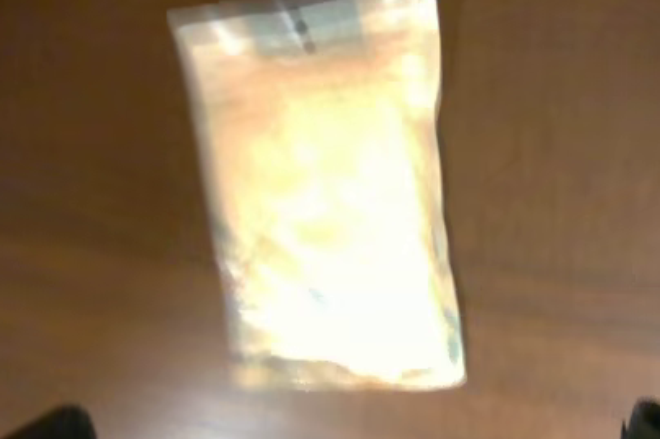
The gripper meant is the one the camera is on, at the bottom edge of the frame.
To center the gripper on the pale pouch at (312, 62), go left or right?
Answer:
Left, judging by the image.
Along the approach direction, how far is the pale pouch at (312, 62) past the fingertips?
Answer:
The pale pouch at (312, 62) is 240 mm ahead.
